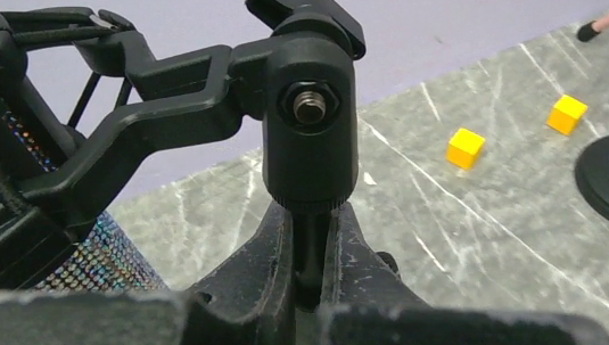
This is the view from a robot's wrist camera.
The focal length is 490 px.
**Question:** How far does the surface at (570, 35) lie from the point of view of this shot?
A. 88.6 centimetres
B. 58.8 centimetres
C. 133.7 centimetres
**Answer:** B

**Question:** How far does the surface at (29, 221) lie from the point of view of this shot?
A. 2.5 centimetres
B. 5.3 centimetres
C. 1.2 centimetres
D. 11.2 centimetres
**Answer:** D

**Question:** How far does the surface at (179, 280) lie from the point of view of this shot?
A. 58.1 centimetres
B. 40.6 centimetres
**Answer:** B

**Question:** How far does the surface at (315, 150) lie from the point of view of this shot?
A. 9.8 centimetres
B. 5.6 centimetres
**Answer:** A

